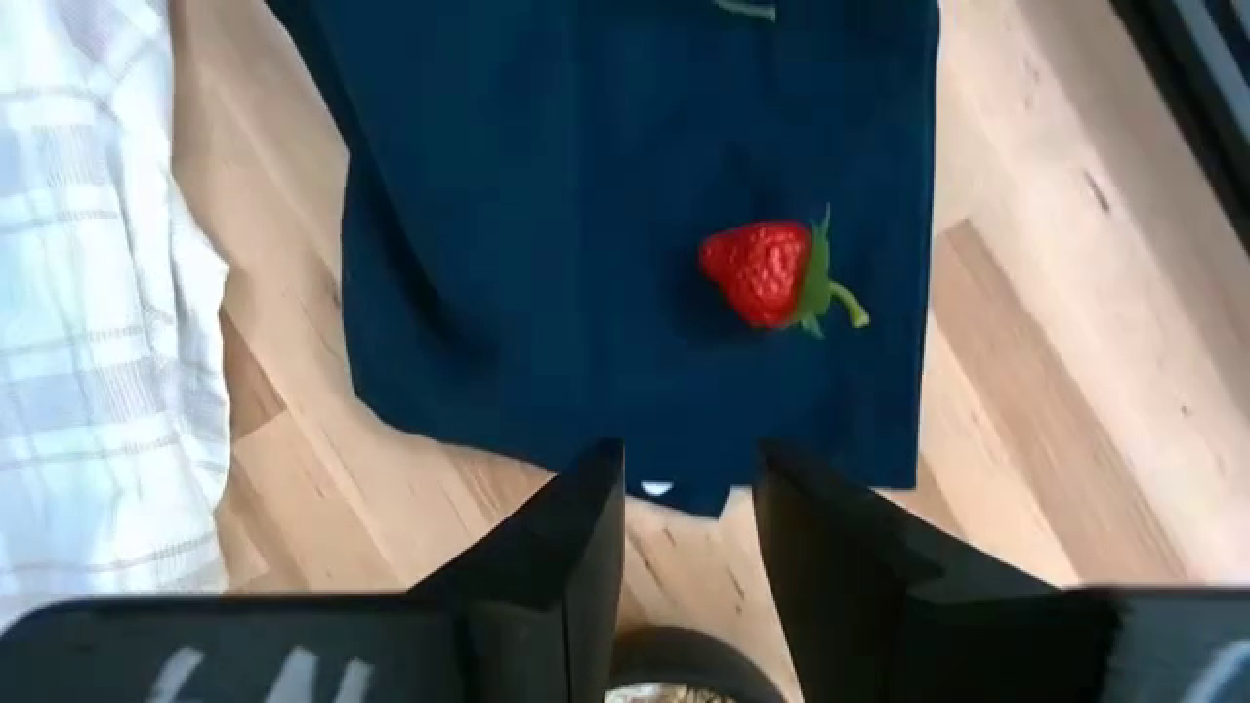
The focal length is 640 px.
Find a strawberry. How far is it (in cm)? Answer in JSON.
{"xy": [766, 256], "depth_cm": 18.7}
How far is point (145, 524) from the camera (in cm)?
21.5
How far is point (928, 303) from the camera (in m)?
0.218
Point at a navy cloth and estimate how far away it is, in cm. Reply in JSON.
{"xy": [579, 129], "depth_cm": 20.7}
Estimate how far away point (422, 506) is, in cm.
24.1
